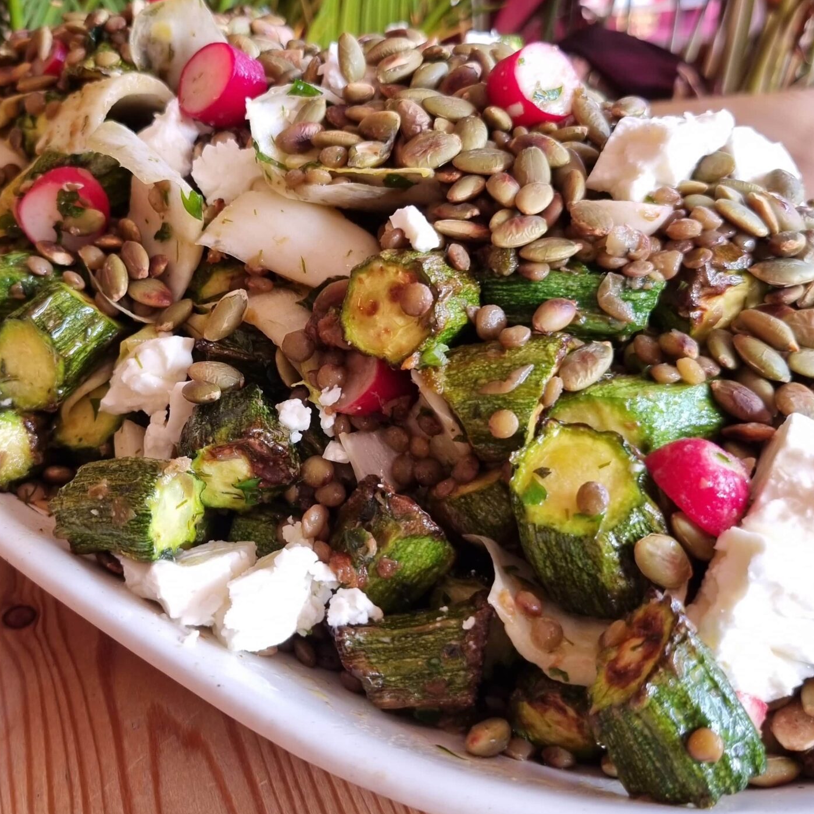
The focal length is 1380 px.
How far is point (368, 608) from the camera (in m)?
0.309
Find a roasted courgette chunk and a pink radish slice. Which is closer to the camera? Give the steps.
Roasted courgette chunk: pixel (671, 713), depth ~ 26.6 cm
Pink radish slice: pixel (701, 482), depth ~ 29.6 cm
Depths: 26.6 < 29.6
Answer: roasted courgette chunk
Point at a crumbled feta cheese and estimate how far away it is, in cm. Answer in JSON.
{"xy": [656, 152], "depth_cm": 33.7}
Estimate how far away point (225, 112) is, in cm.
38.4
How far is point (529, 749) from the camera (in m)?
0.296
